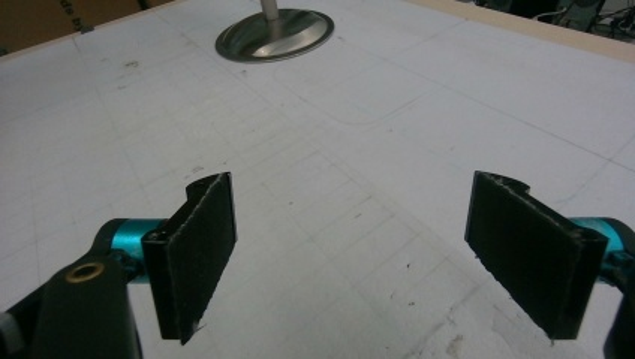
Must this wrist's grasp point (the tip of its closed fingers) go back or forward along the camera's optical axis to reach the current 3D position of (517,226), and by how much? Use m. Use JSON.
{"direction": "back", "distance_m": 0.030}

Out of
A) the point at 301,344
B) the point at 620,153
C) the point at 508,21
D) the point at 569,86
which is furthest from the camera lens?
the point at 508,21

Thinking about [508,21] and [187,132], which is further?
[508,21]

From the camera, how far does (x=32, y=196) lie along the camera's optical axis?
0.816ft

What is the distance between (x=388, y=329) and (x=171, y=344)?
106 millimetres

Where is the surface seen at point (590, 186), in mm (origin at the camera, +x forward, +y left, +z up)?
(193, -164, -4)

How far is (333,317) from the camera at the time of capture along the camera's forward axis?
0.521 ft

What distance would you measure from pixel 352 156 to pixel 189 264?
0.577 ft

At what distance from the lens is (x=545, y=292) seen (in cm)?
7.2

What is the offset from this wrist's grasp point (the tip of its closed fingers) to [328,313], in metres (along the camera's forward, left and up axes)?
(0.048, 0.003, -0.060)

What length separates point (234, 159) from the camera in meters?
0.250

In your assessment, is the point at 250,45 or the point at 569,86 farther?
the point at 250,45

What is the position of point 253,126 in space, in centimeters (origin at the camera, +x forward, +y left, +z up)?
(27.7, 5.4, 4.5)

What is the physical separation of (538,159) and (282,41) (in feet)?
0.950

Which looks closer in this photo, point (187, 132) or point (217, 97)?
point (187, 132)

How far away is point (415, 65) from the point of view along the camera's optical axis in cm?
31.4

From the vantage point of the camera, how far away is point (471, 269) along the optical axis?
0.167 m

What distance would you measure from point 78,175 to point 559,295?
309 mm

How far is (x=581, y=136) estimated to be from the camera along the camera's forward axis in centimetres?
22.2

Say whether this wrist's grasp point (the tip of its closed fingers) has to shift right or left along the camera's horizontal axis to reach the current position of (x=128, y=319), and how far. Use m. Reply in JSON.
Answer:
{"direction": "left", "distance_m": 0.037}

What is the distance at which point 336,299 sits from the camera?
0.541ft

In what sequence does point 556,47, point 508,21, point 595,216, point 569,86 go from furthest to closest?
1. point 508,21
2. point 556,47
3. point 569,86
4. point 595,216

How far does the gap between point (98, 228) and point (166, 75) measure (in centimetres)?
21.0

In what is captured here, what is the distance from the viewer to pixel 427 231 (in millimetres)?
186

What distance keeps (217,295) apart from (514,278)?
143mm

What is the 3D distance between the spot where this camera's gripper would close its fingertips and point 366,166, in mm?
118

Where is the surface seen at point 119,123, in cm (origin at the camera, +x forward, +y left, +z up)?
(30.6, 18.7, 5.3)
